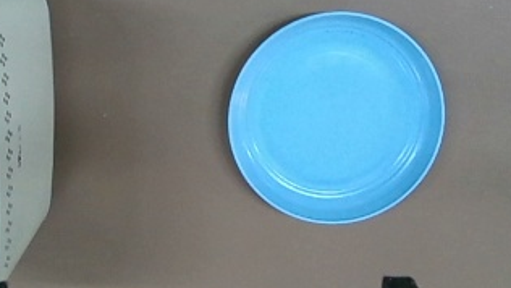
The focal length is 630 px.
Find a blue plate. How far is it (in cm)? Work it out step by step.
Position in the image: (337, 115)
Opposite edges: (228, 117), (443, 117)
Size in the image = 443 − 228 = 215 px
Actual size ≈ 19.8 cm
Depth = focal length × actual size / size in the image = 630 × 19.8 / 215 = 58.0 cm
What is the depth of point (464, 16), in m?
0.58
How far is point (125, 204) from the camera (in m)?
0.59
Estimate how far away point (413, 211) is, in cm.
61.2
